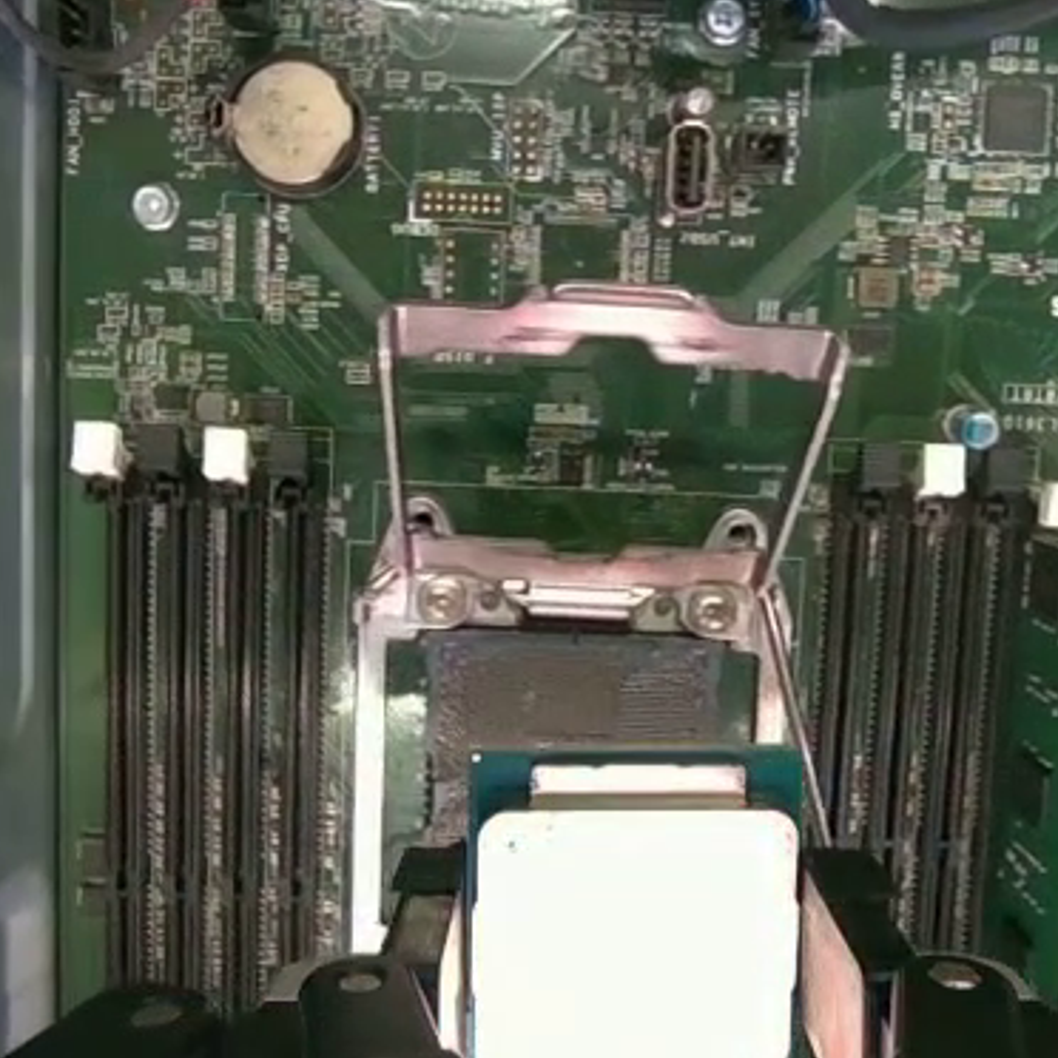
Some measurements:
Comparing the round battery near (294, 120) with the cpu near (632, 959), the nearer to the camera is the cpu.
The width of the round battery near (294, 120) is 0.9 in.
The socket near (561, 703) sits 7.8 in from the camera.
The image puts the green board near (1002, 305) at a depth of 7.8 in.
